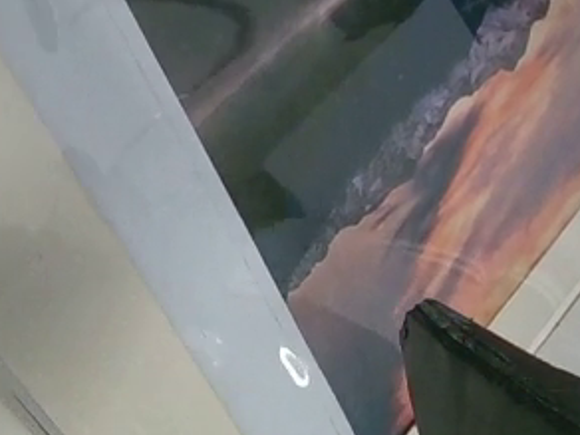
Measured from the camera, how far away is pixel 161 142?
7.23 inches

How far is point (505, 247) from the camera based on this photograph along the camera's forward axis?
0.305 metres

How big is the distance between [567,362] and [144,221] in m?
0.248

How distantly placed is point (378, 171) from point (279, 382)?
0.230ft

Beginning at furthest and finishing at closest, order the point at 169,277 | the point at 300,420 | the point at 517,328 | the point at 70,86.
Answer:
the point at 517,328 → the point at 300,420 → the point at 169,277 → the point at 70,86

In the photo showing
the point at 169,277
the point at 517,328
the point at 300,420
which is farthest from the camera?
the point at 517,328

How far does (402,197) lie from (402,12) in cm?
5.7

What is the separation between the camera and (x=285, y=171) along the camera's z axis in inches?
8.45

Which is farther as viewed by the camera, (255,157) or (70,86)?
(255,157)

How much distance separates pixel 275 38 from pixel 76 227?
72 millimetres

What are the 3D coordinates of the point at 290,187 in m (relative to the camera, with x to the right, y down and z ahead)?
(0.000, -0.008, 0.218)

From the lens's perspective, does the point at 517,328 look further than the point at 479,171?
Yes

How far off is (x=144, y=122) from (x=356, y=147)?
0.076 m

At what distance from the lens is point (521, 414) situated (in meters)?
0.102

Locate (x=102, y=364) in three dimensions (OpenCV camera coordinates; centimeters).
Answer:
(-4.6, 3.6, 18.5)

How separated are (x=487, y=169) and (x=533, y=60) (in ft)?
0.140

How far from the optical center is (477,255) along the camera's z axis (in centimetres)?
29.2

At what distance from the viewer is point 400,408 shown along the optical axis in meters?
0.280

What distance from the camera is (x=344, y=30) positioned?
0.719ft

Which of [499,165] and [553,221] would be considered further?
[553,221]

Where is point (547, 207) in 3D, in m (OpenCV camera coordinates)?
(0.099, -0.004, 0.320)

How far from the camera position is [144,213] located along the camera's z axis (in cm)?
18.4

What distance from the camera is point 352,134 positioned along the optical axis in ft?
0.756
